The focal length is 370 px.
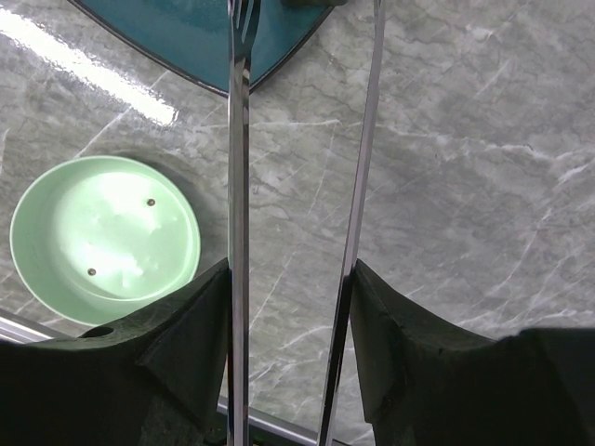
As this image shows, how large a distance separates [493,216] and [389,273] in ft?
0.289

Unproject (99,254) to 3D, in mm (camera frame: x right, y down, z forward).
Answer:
(-143, 23, 252)

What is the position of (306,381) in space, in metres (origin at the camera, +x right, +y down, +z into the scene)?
(0.002, 0.148, 0.336)

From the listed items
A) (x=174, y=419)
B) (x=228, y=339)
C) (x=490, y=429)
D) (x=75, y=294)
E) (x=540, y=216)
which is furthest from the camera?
(x=540, y=216)

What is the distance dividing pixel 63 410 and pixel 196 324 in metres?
0.045

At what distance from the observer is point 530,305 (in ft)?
1.010

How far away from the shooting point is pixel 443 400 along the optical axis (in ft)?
0.169

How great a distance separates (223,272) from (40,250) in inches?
7.07

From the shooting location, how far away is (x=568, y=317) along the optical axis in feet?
1.034

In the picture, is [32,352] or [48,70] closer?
[32,352]

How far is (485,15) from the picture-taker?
0.704 feet

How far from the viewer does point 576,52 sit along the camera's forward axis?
0.225 meters

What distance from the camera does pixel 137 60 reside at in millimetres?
218

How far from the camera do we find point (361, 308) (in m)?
0.108

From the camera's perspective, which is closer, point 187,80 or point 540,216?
point 187,80

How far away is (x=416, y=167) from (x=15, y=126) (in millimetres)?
265

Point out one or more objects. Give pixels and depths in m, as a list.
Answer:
- mint lid [105,240]: 0.251 m

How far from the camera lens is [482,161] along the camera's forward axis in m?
0.253
